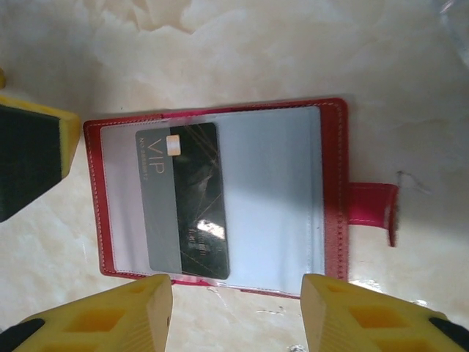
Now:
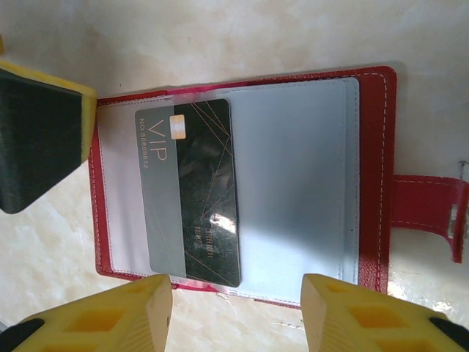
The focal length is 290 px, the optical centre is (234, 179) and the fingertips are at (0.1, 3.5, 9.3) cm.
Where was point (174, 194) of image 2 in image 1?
[171, 202]
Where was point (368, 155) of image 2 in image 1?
[329, 167]
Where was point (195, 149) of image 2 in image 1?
[188, 164]
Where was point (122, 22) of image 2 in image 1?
[124, 54]
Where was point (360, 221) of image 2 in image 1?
[324, 221]
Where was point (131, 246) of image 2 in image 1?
[132, 248]
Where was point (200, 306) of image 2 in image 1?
[193, 300]
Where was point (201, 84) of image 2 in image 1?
[193, 109]
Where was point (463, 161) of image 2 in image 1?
[400, 171]
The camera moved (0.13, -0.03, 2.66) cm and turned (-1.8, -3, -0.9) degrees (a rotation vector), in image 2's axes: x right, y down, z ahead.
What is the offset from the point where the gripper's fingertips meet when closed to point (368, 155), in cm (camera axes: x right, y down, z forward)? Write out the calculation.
In image 1: (329, 167)
Lens distortion: small, but the point shifts too little to triangulate reliably
Estimated depth ≈ 11.4 cm
Right of the camera = (x − centre x) × depth ÷ focal length = (368 − 234) × 11.4 ÷ 290 = 5.3 cm
Down from the camera = (y − centre y) × depth ÷ focal length = (155 − 179) × 11.4 ÷ 290 = -0.9 cm
Offset = (right, down, depth) − fingertips = (5.3, -0.9, 11.4) − (0.1, 3.5, 9.3) = (5.2, -4.4, 2.1) cm
Is that point where the fingertips would close? no
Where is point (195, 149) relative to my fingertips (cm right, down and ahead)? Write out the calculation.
In image 1: (188, 164)
Lens distortion: small
Corrected for the turn = (188, 164) rotated by (1.8, 3, 0.9) degrees = (204, 154)
Disparity in x = 204 − 195 = 9 px, too small to triangulate
Estimated depth ≈ 13.8 cm
Right of the camera = (x − centre x) × depth ÷ focal length = (195 − 234) × 13.8 ÷ 290 = -1.9 cm
Down from the camera = (y − centre y) × depth ÷ focal length = (149 − 179) × 13.8 ÷ 290 = -1.4 cm
Offset = (right, down, depth) − fingertips = (-1.9, -1.4, 13.8) − (0.1, 3.5, 9.3) = (-2.0, -4.9, 4.5) cm
Is that point where the fingertips would close? no
